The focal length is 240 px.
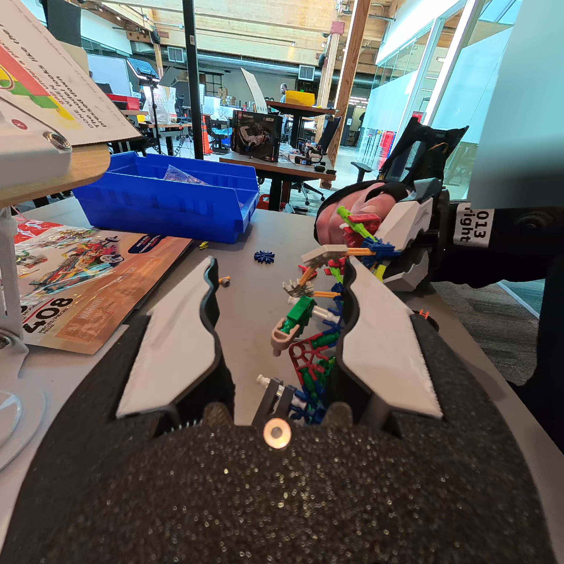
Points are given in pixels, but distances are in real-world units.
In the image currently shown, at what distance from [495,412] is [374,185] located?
0.717 feet

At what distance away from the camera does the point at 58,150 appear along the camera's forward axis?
0.136m

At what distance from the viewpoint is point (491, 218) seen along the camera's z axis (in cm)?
20.7

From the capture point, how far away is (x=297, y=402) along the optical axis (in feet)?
0.460

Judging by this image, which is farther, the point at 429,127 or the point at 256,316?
the point at 429,127

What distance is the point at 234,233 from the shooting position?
42.6 cm

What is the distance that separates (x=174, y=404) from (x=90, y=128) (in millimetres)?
236

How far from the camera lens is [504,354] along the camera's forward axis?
4.280 feet

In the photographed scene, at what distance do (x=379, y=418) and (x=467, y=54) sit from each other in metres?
4.528

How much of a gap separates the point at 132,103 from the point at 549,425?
10.582 feet

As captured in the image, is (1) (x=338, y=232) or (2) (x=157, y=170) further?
(2) (x=157, y=170)

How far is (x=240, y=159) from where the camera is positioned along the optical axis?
1.543 m

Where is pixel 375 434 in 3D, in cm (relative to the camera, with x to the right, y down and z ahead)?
(2.0, 3.3, 5.1)

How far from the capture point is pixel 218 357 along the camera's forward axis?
73 millimetres

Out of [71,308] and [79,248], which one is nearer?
[71,308]

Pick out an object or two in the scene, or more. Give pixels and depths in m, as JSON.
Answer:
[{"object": "flat toy box", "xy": [91, 290], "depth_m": 0.271}, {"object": "grey table", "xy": [250, 335], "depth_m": 0.265}, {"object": "loose blue connector", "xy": [264, 256], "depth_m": 0.404}, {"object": "stand", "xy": [47, 167], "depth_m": 0.137}, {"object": "blue bin", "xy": [171, 198], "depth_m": 0.389}]

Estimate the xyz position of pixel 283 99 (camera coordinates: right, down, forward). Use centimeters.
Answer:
(2.0, -193.3, 250.6)

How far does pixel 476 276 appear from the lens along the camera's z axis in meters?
0.362
